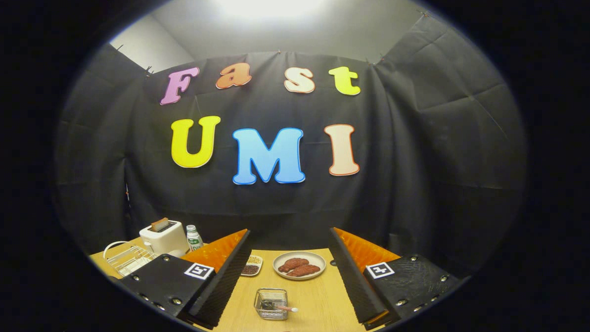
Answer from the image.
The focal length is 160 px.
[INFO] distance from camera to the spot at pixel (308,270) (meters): 0.47
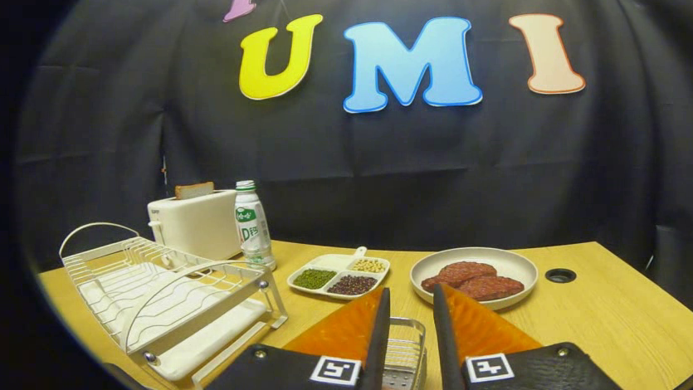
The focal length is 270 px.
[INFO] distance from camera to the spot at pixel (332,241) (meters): 0.73
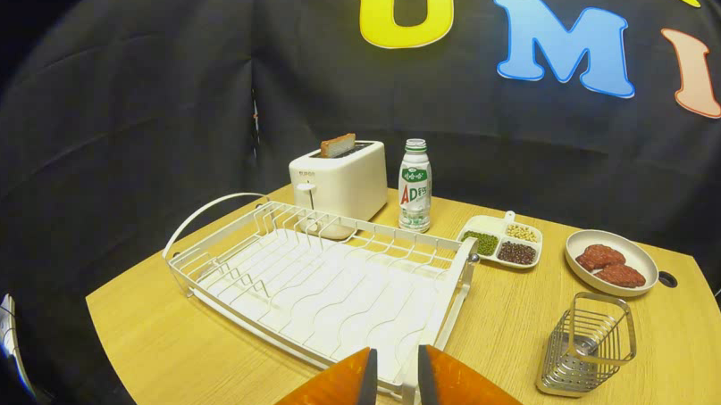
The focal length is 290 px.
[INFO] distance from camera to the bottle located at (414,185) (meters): 0.52
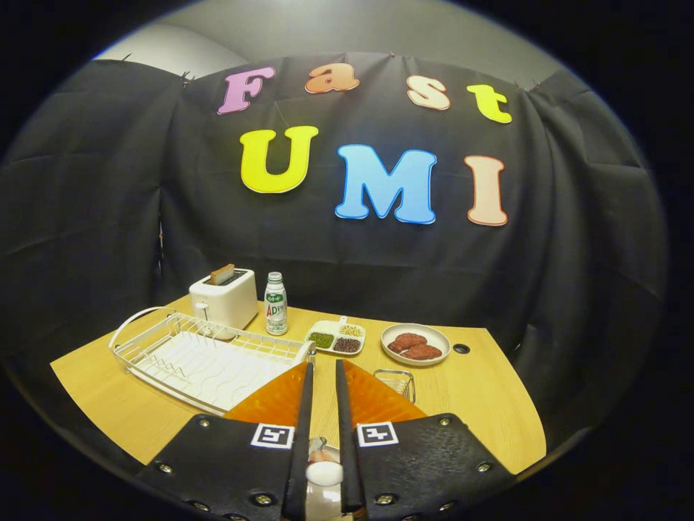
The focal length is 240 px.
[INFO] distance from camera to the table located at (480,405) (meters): 0.36
